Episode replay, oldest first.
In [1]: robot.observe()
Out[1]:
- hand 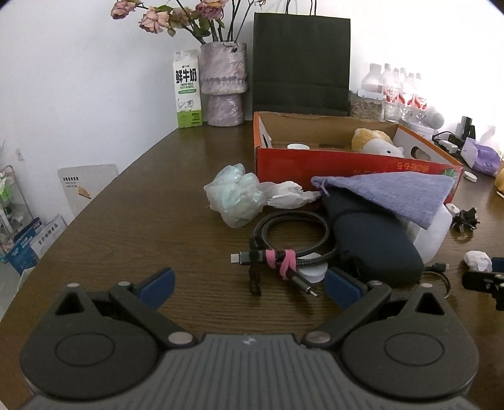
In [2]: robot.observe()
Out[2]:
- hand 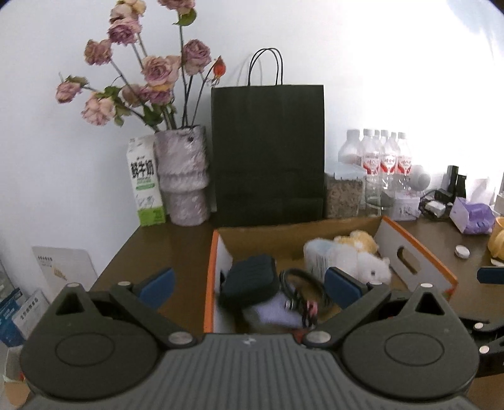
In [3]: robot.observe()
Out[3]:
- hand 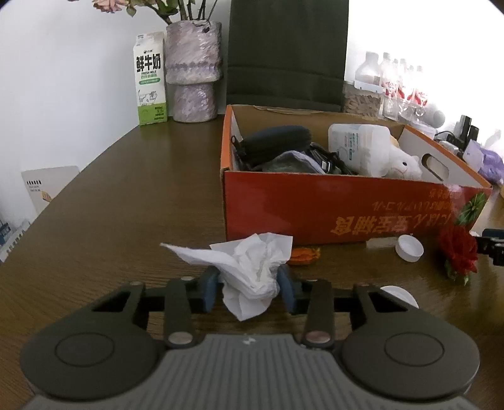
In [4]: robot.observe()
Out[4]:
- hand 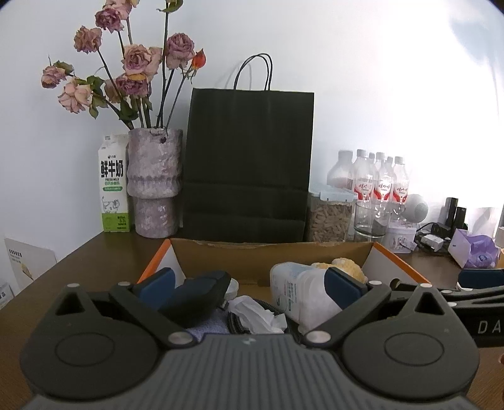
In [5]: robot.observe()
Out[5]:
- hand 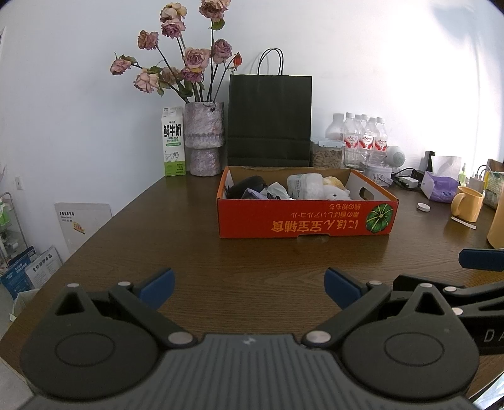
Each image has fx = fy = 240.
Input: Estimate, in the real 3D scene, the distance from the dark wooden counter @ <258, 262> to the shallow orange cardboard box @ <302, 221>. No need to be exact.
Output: ~0.10 metres
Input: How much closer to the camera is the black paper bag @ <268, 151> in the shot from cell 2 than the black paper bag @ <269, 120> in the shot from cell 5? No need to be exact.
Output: 0.16 metres
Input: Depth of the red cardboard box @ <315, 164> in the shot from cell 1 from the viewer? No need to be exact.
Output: ~0.26 metres
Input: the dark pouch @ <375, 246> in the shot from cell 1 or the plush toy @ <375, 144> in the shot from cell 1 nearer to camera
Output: the dark pouch
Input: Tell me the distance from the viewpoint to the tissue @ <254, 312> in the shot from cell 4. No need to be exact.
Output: ~0.21 metres
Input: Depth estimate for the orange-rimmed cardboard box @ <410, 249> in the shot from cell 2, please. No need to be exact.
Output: ~0.33 metres
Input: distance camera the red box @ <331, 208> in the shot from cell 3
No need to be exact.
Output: ~0.17 metres
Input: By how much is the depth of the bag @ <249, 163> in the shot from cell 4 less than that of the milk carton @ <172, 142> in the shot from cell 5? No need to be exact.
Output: 0.27 metres
